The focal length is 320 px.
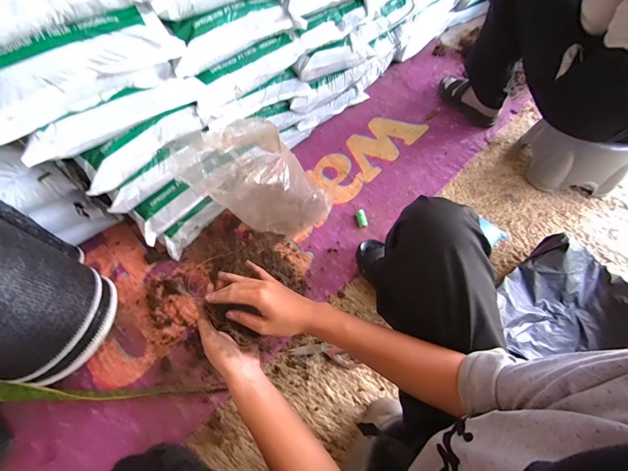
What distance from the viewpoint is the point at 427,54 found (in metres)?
1.235

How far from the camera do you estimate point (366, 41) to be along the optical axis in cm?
103.0

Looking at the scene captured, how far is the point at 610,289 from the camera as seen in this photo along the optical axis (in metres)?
0.756

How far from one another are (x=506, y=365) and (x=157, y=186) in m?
0.776

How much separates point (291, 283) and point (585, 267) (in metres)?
0.710

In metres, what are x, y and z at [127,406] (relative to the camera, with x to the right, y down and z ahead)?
(-0.407, 0.373, 0.699)

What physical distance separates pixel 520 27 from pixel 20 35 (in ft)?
3.726

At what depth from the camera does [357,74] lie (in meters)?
1.071

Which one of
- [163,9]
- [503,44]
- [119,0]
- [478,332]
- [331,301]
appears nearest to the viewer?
[478,332]

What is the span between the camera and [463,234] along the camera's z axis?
374 mm

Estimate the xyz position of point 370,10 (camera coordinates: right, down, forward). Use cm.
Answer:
(16.7, -66.7, 95.1)

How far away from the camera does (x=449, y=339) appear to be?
409 mm

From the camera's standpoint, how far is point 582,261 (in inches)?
29.99

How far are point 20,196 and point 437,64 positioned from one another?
1334 mm

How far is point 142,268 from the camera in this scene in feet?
2.836

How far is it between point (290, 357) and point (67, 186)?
0.668 metres

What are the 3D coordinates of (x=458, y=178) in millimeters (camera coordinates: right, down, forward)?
(436, -172, 966)

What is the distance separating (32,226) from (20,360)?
301mm

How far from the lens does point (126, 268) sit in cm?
85.9

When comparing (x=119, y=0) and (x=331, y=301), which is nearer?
(x=119, y=0)

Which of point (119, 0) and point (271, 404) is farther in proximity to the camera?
point (119, 0)

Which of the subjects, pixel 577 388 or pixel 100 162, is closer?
pixel 577 388

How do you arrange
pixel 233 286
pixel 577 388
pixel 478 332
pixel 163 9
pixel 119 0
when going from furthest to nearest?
pixel 163 9 > pixel 119 0 > pixel 233 286 > pixel 478 332 > pixel 577 388
